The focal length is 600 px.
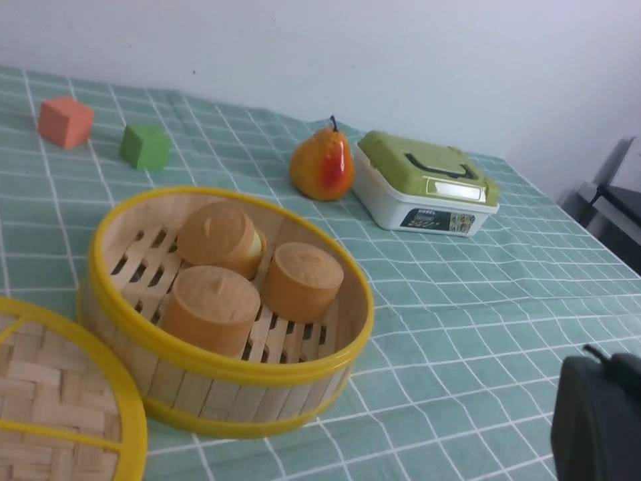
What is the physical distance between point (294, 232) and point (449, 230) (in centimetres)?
33.3

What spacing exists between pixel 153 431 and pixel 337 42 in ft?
2.17

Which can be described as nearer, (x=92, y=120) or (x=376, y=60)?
(x=92, y=120)

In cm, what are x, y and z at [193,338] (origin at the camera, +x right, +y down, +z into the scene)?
(-8.4, 6.5, 40.7)

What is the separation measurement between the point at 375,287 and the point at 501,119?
653mm

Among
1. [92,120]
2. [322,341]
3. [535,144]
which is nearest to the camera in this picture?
[322,341]

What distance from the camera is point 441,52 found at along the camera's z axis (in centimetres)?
99.1

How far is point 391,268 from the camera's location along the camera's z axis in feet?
2.27

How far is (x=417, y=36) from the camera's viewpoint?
0.95 meters

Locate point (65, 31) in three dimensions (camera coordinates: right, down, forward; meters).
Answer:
(-0.296, -0.244, 0.734)

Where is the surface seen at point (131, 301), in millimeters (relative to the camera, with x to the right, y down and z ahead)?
(-137, 44, 449)

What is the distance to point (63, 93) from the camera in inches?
28.19

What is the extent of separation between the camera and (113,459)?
338 mm

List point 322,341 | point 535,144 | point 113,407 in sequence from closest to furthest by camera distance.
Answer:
point 113,407 → point 322,341 → point 535,144

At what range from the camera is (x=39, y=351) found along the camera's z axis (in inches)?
14.58

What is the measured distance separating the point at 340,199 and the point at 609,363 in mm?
686

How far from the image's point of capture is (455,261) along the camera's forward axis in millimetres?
773

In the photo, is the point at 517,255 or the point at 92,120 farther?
the point at 517,255

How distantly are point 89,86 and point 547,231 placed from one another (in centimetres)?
72.2

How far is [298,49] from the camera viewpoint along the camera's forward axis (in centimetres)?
87.6

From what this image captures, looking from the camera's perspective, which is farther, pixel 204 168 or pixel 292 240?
pixel 204 168

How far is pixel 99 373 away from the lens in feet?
1.24
